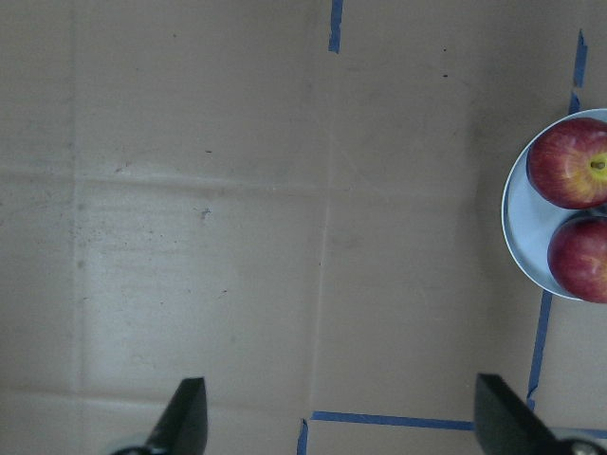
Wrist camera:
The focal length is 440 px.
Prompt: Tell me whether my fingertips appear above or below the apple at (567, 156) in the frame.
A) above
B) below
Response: B

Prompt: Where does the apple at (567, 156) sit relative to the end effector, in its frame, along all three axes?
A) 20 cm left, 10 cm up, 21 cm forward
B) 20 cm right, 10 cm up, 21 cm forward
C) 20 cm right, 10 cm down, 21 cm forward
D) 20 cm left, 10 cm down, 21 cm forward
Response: B

